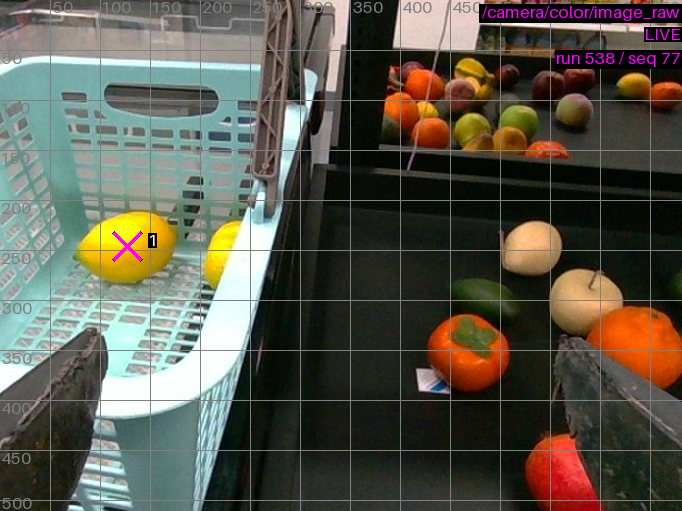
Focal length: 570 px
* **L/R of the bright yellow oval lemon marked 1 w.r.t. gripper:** Left.
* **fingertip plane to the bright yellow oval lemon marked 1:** 0.346 m.
